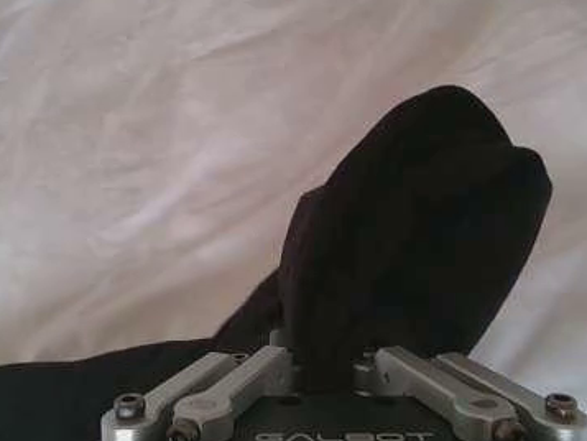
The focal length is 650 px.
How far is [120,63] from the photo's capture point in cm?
68.6

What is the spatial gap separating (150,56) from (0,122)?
18.3cm

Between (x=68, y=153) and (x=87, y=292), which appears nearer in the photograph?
(x=87, y=292)

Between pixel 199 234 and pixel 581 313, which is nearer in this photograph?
pixel 581 313

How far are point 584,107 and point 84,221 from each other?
39.4cm

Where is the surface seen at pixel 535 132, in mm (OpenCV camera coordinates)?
(161, -59, 427)

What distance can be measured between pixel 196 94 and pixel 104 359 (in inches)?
11.19

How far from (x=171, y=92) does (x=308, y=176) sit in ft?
0.679

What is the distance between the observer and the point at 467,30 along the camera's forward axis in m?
0.528

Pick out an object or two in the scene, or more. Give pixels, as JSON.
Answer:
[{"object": "black clothes", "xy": [413, 229]}]

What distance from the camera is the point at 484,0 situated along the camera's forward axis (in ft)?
1.802

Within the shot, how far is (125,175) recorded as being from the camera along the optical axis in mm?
559

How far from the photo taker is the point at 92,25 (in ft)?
2.567

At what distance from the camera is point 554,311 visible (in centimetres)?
33.2

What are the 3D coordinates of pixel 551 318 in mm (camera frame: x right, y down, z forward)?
(131, 50, 329)

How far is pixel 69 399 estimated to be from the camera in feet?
1.287

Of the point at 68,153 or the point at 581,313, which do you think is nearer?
the point at 581,313

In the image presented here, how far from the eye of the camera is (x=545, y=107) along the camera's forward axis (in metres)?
0.436
